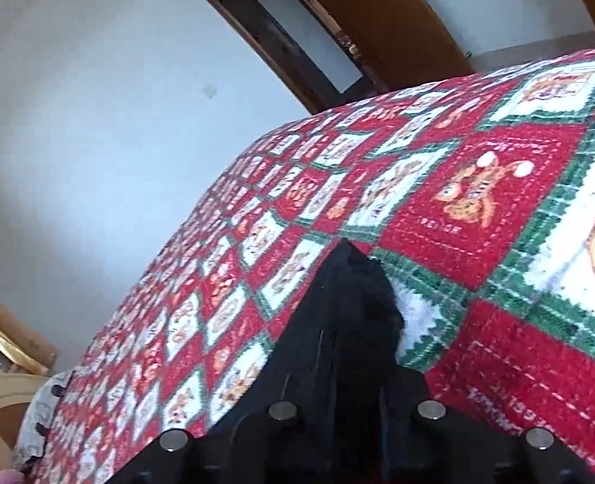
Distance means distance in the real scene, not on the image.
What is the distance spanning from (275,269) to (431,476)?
345 millimetres

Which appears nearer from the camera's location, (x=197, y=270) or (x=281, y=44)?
(x=197, y=270)

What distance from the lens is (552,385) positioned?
0.231 feet

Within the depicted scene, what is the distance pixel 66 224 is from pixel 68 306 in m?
0.59

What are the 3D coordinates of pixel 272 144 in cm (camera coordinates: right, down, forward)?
(-8.0, -29.0, 103.9)

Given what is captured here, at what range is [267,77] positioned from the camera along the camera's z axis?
235.9 centimetres

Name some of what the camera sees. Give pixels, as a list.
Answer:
- black pants (353, 289)

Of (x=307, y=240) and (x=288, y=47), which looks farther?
(x=288, y=47)

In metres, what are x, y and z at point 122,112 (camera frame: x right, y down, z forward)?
(-1.213, -0.864, 2.103)

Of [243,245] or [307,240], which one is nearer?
[307,240]

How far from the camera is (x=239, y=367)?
0.912 ft

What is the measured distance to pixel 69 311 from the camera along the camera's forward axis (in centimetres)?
219.8

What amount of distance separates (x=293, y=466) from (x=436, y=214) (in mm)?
136

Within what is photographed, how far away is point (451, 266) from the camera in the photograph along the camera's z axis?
0.431ft

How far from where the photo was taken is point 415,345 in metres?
0.12

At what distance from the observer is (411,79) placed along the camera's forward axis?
2.54 metres

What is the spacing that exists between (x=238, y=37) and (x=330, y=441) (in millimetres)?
2665

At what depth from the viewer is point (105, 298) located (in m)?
2.28
